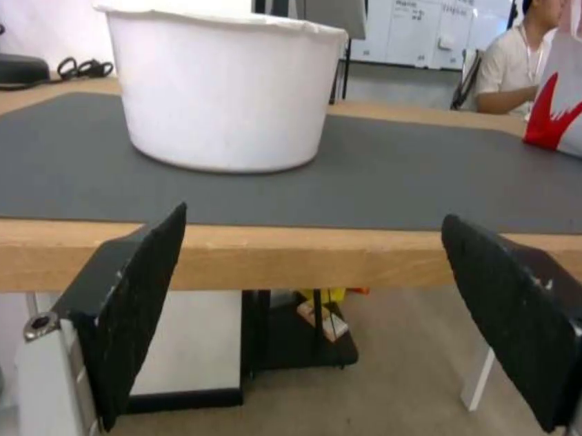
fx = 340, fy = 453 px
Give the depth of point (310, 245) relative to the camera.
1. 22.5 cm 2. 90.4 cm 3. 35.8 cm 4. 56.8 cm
1

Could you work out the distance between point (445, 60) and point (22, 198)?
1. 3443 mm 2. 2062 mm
1

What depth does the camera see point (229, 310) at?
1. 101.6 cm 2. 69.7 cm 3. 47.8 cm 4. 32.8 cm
1

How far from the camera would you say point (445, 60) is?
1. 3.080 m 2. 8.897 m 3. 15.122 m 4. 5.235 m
1

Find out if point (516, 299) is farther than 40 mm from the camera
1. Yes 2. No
1

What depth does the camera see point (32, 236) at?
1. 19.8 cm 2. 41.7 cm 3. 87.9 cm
1

